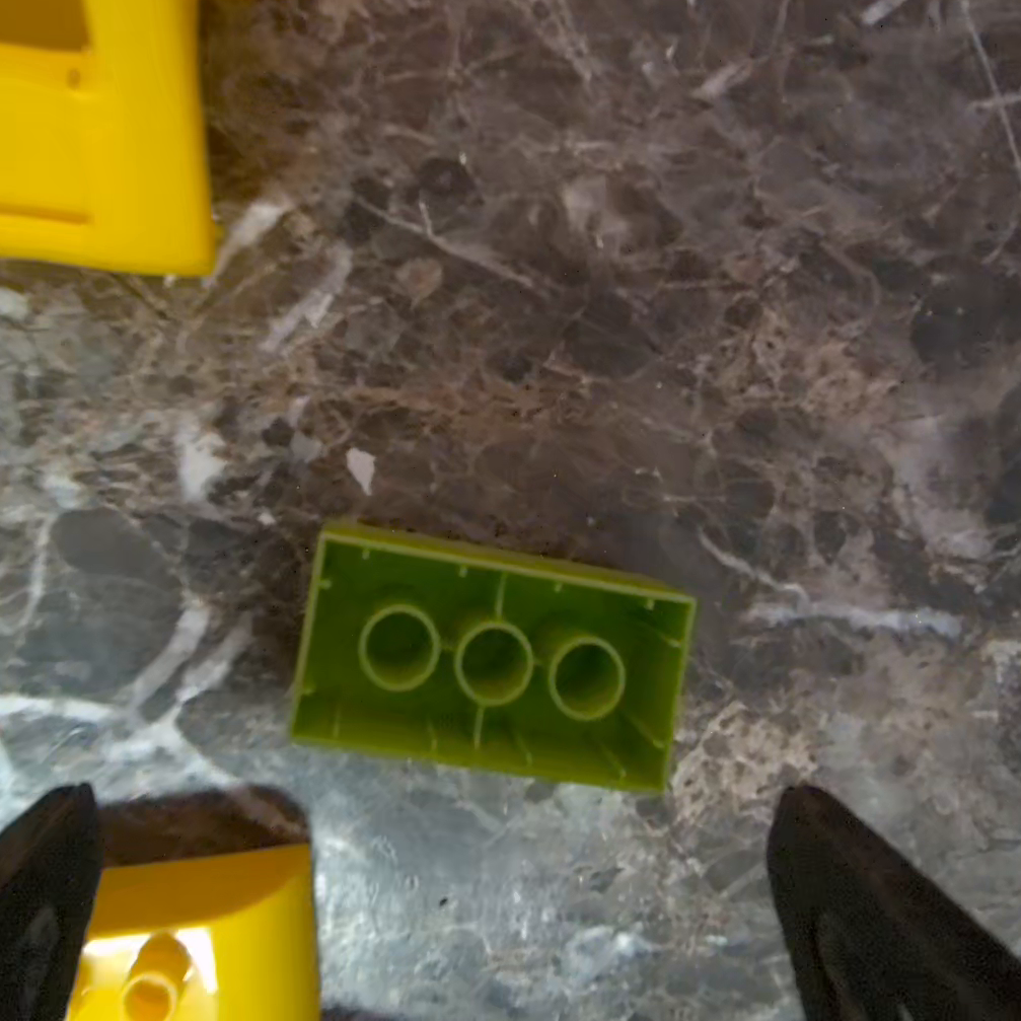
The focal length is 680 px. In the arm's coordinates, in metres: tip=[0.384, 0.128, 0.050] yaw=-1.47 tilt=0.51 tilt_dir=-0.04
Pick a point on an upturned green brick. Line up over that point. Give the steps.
Upturned green brick: at (492, 657)
Going straight down, the gripper lands at: (414, 768)
Gap right in the image ≈ 0.014 m
Gap up in the image ≈ 0.015 m
Image right, in the arm's axes = (cos(yaw), sin(yaw)) = (cos(-1.47), sin(-1.47)) = (0.101, -0.995)
Image up, in the arm's axes = (-sin(yaw), cos(yaw)) = (0.995, 0.101)
Move = gap right · image right + gap up · image up = 0.014 · (0.101, -0.995) + 0.015 · (0.995, 0.101) = (0.016, -0.012) m
New position = tip + move = (0.384, 0.128) + (0.016, -0.012) = (0.400, 0.116) m
Distance to move = √(0.016² + (-0.012)²) = 0.02000 m
Lined up before moving (within 0.02 m)? 0.02000 ≥ 0.02, so no
